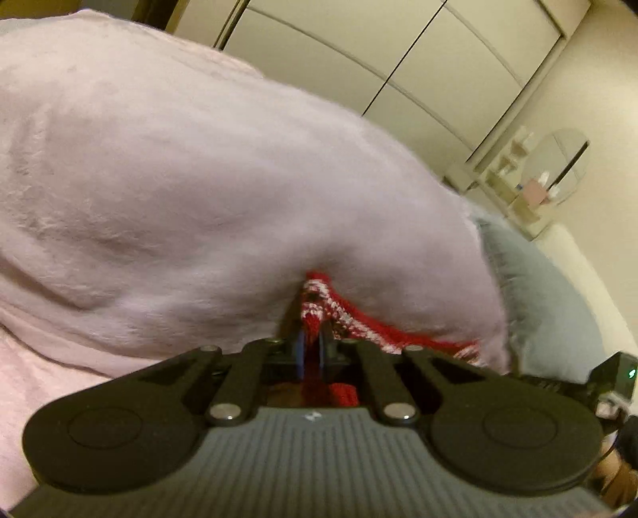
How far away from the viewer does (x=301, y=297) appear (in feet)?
0.53

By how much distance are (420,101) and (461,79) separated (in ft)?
1.02

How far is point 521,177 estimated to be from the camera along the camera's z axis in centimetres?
125.2

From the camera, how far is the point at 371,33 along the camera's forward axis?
4.024 ft

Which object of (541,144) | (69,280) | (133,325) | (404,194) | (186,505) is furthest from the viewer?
(541,144)

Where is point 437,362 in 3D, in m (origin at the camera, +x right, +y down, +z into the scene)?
(0.039, 0.031, 0.085)

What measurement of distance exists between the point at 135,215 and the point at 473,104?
1939 mm

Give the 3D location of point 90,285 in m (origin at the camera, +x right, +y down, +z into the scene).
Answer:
(-0.096, 0.009, 0.101)

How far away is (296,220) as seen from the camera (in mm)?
151

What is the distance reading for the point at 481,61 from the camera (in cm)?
124.2

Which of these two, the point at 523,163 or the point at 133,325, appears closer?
the point at 133,325

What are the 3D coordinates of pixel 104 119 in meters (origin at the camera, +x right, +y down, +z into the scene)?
(-0.096, -0.066, 0.098)

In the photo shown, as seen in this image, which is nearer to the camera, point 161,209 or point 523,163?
point 161,209

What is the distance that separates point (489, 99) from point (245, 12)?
1510 mm

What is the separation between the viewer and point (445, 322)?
229 millimetres

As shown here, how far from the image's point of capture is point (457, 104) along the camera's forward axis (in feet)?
4.76

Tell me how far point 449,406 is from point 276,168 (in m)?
0.14

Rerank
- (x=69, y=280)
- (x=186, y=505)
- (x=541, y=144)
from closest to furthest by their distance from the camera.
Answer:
(x=186, y=505), (x=69, y=280), (x=541, y=144)

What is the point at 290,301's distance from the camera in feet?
0.53

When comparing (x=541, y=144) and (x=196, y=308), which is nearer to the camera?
(x=196, y=308)

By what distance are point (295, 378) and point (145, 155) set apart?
11.1cm

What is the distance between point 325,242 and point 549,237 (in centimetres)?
136.8

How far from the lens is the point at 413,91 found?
1437 mm
